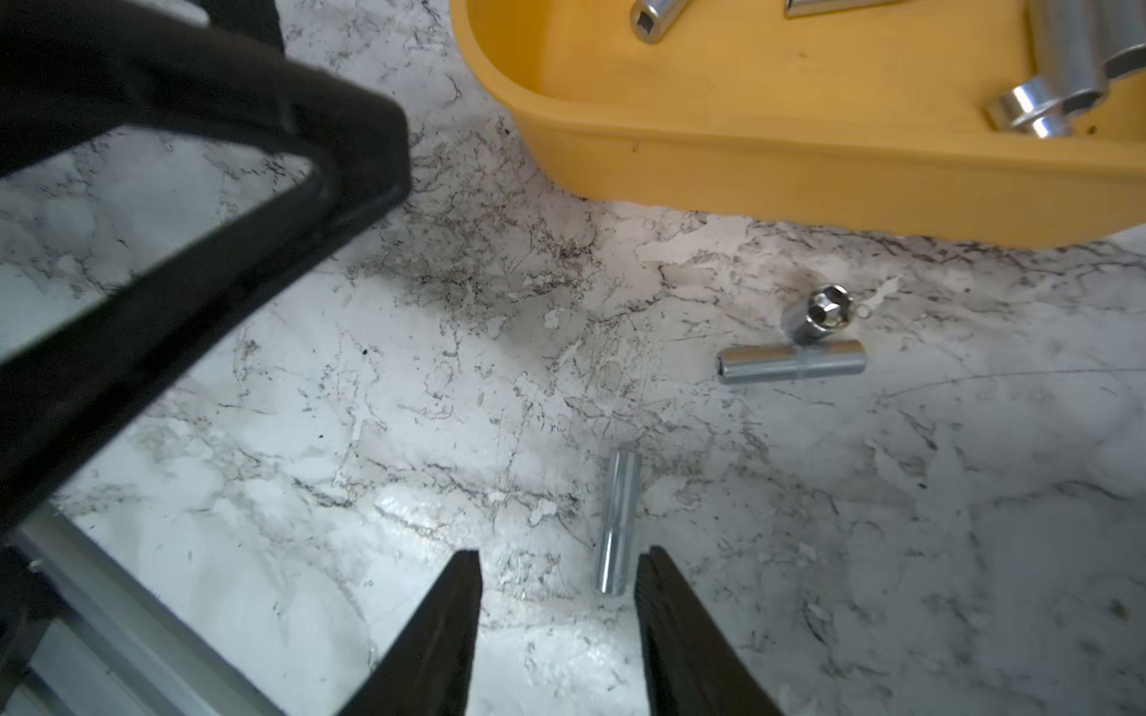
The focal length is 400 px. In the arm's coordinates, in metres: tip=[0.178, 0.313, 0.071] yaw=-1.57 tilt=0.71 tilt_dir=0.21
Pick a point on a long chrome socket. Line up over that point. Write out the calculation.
Long chrome socket: at (615, 550)
Where the gripper would land: (589, 530)
Gap right in the picture ~ 0.011 m
Gap up in the picture ~ -0.003 m
Picture right, in the arm's axes = (cos(yaw), sin(yaw)) = (cos(-1.57), sin(-1.57)) = (0.001, -1.000)
Picture up, in the arm's axes = (-sin(yaw), cos(yaw)) = (1.000, 0.001)
Move = gap right * picture right + gap up * picture up = 0.011 * (0.001, -1.000) + (-0.003) * (1.000, 0.001) = (-0.003, -0.011) m
Goal = tip + move = (0.178, 0.313) + (-0.003, -0.011) = (0.175, 0.302) m
Distance to move = sqrt((-0.003)**2 + (-0.011)**2) = 0.011 m
Lined up before the move (within 0.02 m)? 0.011 < 0.02, so yes
